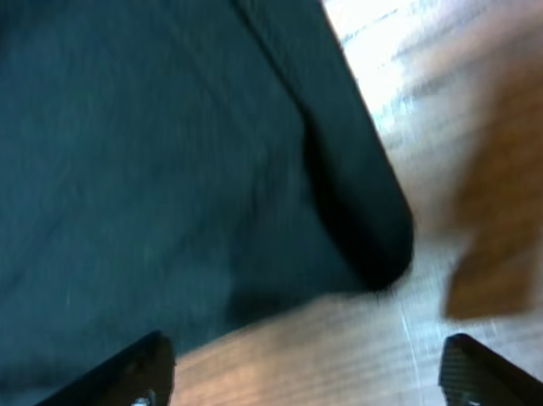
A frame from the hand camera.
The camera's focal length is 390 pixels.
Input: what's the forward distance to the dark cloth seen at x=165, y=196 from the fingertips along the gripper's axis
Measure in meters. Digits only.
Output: 0.042
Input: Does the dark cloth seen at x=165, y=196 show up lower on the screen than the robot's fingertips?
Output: no
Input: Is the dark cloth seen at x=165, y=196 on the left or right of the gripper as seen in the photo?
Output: left
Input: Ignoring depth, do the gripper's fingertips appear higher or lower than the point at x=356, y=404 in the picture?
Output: higher
